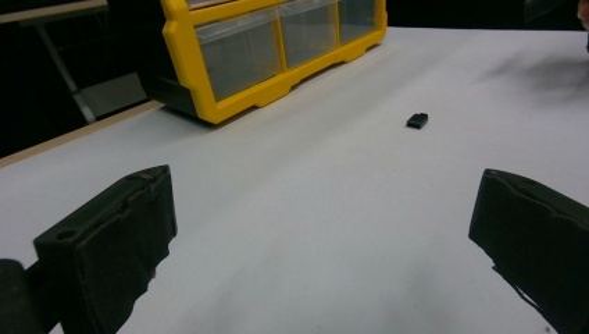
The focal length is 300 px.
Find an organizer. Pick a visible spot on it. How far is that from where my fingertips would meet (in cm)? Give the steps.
Where the fingertips would meet: pixel (320, 187), depth ≈ 11.4 cm
Organizer: pixel (247, 45), depth ≈ 34.8 cm
Ahead = object depth - fingertip depth = 34.8 - 11.4 = 23.4 cm
Right of the fingertips ≈ -6.3 cm
Down from the fingertips ≈ -14.8 cm
Distance = √(ahead² + right² + down²) = √(23.4² + (-6.3)² + (-14.8)²) = 28.4 cm
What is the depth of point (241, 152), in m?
0.30
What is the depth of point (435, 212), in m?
0.20
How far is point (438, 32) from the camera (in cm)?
56.8
